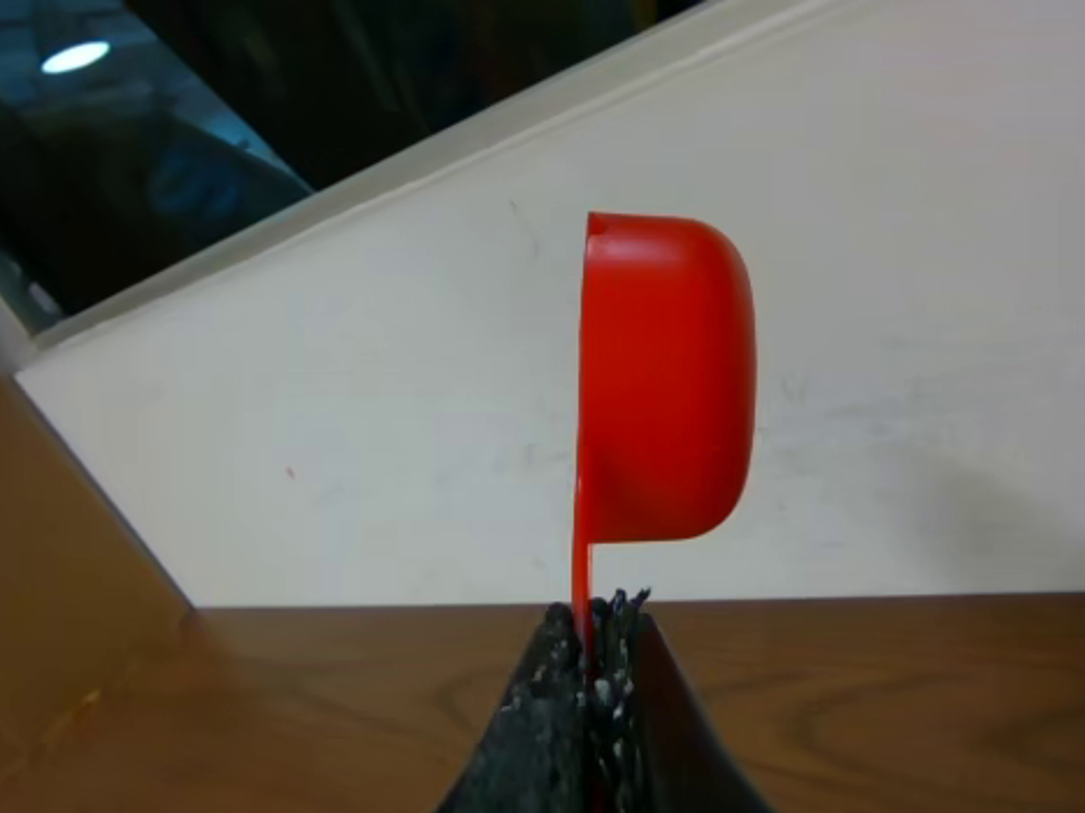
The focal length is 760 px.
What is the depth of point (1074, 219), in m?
0.350
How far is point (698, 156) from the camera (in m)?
0.407
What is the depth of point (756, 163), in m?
0.395
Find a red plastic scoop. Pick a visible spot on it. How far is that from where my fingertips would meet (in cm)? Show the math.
Where the fingertips would meet: pixel (573, 690), depth: about 9.5 cm
Red plastic scoop: pixel (667, 300), depth: about 10.1 cm
Ahead = object depth - fingertip depth = 10.1 - 9.5 = 0.6 cm
Right of the fingertips: about 1.3 cm
Down from the fingertips: about -5.0 cm
Distance = sqrt(ahead^2 + right^2 + down^2) = sqrt(0.6^2 + 1.3^2 + (-5.0)^2) = 5.2 cm
